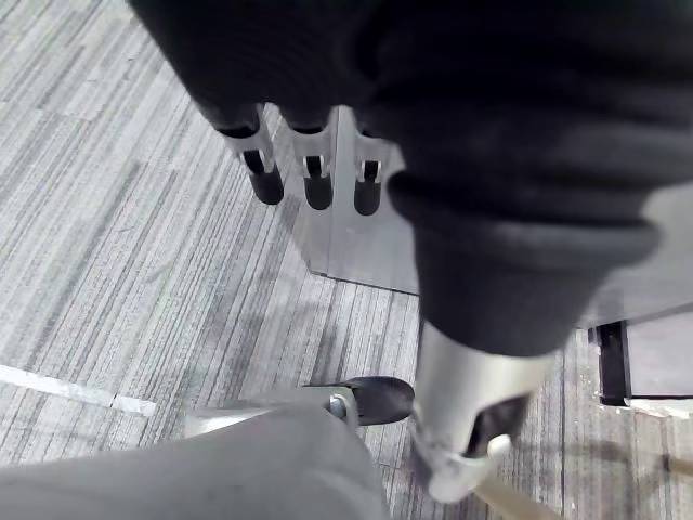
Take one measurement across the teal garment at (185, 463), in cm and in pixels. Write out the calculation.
Real size ≈ 14.9 cm
Endpoints: (49, 463), (373, 463)
Size in pixels = 373 - 49 = 324 px
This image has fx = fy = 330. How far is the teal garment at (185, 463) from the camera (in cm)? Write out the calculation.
Distance = focal length * real size / size in pixels = 330 * 14.9 / 324 = 15.2 cm
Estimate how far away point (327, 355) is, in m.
0.529
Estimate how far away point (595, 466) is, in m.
0.510
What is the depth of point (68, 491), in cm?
9.6
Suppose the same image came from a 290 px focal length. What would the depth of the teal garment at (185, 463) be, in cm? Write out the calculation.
Distance = focal length * real size / size in pixels = 290 * 14.9 / 324 = 13.3 cm
